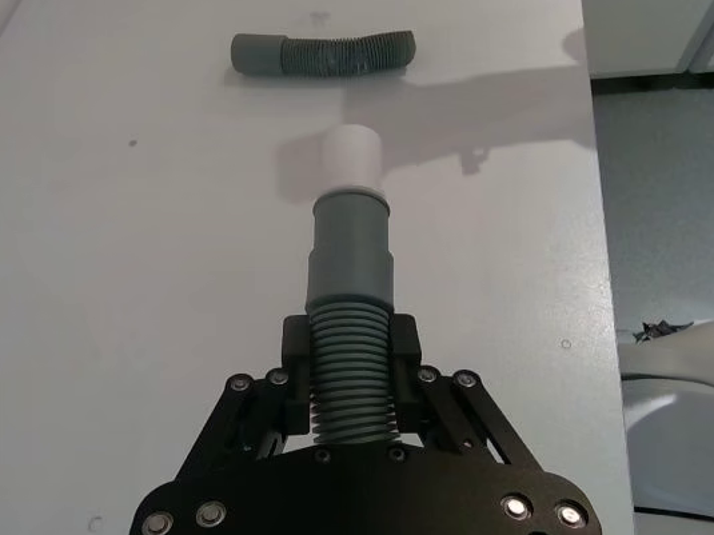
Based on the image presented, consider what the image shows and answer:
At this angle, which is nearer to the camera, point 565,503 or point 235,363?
point 565,503

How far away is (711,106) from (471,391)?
1425 mm

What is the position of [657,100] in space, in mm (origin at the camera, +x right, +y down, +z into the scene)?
(699, -389, 1258)

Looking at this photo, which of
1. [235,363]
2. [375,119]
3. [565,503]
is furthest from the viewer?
[375,119]

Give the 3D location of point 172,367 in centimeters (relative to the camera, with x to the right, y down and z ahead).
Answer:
(-9.2, 5.0, 25.7)

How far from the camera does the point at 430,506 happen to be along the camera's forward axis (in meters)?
0.104

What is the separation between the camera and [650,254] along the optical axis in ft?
3.319

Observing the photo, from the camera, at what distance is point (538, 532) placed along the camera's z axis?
10.0 centimetres

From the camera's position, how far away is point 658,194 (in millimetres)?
1095

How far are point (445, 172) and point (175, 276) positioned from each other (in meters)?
0.181

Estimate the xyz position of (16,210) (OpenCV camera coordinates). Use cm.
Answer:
(-20.7, -3.5, 30.7)

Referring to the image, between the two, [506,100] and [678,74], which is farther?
[678,74]

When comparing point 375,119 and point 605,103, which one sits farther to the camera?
point 605,103

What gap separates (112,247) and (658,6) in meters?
1.164

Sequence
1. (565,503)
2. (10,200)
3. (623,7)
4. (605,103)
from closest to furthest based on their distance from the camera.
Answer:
(565,503) < (10,200) < (623,7) < (605,103)

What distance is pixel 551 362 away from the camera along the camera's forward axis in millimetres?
275

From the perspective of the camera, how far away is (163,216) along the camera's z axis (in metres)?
0.311

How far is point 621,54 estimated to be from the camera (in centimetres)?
114.6

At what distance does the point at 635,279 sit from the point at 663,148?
375 millimetres

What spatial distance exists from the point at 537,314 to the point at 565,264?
40 millimetres

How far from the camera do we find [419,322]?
28.3cm

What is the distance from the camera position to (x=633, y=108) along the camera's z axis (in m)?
1.239

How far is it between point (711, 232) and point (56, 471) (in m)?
1.172
